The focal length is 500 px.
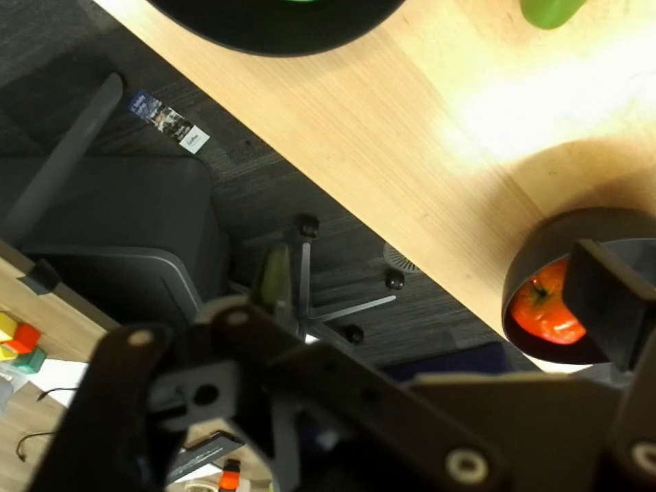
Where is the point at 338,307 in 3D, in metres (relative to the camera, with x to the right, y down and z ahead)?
(0.040, 0.228, 1.847)

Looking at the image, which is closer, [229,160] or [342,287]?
[229,160]

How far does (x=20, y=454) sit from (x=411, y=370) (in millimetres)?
1409

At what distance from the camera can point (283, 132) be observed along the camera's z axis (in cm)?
38.0

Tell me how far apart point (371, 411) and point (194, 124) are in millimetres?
1441

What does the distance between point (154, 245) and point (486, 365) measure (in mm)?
1457

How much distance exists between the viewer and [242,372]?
0.346ft

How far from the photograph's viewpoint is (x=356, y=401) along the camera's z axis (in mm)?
79

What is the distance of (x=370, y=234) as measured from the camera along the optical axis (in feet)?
5.402

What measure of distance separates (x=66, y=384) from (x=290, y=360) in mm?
1160

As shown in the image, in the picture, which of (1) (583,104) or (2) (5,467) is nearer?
(1) (583,104)

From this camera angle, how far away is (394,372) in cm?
217.7

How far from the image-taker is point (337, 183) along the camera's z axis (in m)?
0.412

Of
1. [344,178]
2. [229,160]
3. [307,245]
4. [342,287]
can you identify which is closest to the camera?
[344,178]

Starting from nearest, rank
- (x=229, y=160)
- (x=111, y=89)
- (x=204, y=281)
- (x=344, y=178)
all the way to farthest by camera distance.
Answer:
(x=344, y=178), (x=111, y=89), (x=204, y=281), (x=229, y=160)

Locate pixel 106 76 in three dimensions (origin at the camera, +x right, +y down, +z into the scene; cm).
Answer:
(-57.2, -43.9, 133.7)

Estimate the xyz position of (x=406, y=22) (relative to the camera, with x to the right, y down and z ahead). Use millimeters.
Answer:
(50, -140, 314)

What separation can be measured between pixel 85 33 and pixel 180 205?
18.42 inches

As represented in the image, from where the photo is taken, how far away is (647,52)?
31.2 centimetres

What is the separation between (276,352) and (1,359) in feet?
3.446

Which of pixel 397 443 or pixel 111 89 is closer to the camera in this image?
pixel 397 443

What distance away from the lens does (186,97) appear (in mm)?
1358

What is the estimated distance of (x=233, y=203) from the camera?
1.614m
